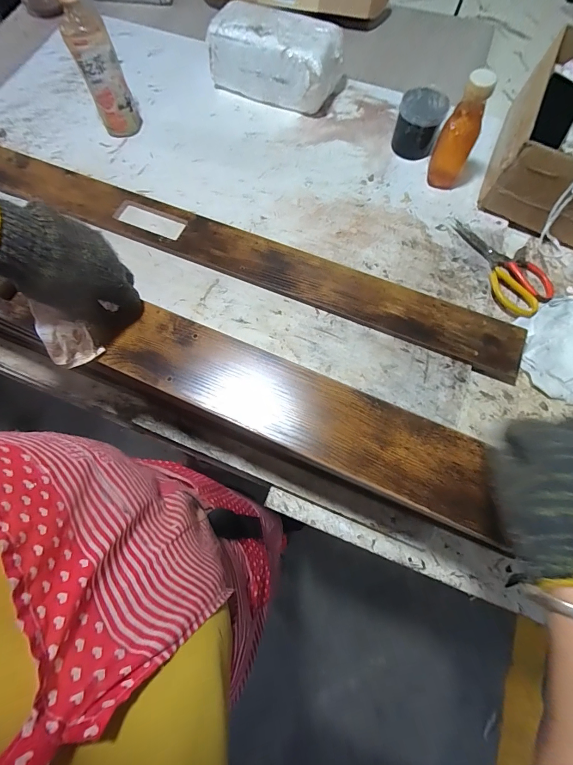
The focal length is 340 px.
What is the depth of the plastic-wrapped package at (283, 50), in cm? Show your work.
Opposite edges: (206, 38), (343, 74)
Real span across the line of sight ≈ 27.5 cm
Apparent span = √((343 − 206)² + (74 − 38)²) = 142 px
Depth = focal length × real span / apparent span = 340 × 27.5 / 142 = 65.8 cm
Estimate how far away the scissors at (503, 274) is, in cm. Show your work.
Opposite edges: (454, 219), (536, 313)
Real span across the line of sight ≈ 20.7 cm
Apparent span = √((536 − 454)² + (313 − 219)²) = 125 px
Depth = focal length × real span / apparent span = 340 × 20.7 / 125 = 56.3 cm
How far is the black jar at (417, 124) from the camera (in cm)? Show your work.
Opposite edges: (432, 87), (400, 157)
Real span across the line of sight ≈ 14.2 cm
Apparent span = √((432 − 400)² + (157 − 87)²) = 77 px
Depth = focal length × real span / apparent span = 340 × 14.2 / 77 = 62.7 cm
